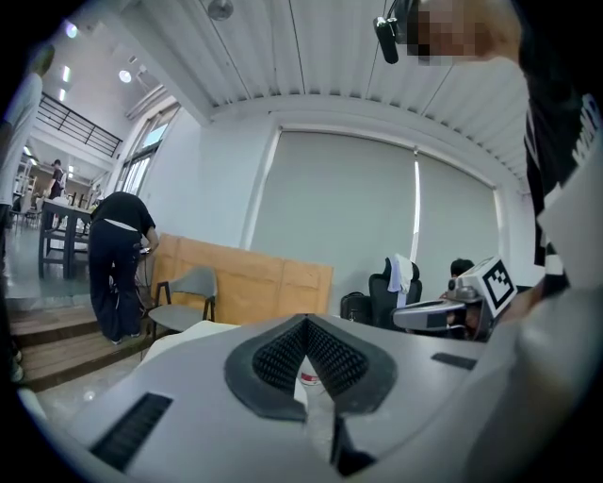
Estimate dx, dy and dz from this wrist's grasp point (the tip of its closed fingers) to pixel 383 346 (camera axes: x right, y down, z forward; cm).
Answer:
(3.6, 0.3, -5.0)

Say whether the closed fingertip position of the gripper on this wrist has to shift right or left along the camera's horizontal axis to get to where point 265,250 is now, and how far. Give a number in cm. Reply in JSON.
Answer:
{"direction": "left", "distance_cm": 39.2}

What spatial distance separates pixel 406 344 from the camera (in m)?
0.056

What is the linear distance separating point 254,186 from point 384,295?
155.9cm

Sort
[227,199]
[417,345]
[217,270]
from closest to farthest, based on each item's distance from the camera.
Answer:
1. [417,345]
2. [217,270]
3. [227,199]

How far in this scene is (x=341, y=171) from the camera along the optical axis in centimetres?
143.2

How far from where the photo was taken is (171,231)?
4.563 feet

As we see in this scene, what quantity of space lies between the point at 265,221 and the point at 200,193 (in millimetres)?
875

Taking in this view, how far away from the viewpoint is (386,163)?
54.82 inches

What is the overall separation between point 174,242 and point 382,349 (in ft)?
6.415

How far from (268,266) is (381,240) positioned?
1.124 m

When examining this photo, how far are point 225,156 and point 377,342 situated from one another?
198.3 centimetres

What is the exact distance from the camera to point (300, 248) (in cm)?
139.8

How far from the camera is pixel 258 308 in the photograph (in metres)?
1.149

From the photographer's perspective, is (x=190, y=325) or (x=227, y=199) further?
(x=227, y=199)

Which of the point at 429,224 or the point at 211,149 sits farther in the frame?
the point at 211,149

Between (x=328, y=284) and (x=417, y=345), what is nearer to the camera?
(x=417, y=345)

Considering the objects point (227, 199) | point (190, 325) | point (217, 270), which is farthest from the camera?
point (227, 199)

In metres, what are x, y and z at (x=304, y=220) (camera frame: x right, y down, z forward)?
(0.021, -0.218, 1.420)

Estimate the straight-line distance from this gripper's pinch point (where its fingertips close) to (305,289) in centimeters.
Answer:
108.1

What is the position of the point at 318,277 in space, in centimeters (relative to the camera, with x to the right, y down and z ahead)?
(13.3, 29.6, 114.0)

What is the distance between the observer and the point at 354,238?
1.366m

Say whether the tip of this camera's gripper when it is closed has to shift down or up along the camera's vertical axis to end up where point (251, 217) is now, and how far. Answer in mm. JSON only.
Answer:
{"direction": "up", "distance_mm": 305}

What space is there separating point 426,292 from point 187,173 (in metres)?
3.275

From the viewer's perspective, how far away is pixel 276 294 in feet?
3.779

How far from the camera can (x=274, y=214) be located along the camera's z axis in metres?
1.455

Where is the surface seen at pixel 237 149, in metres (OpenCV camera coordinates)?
(-0.761, -1.085, 1.412)
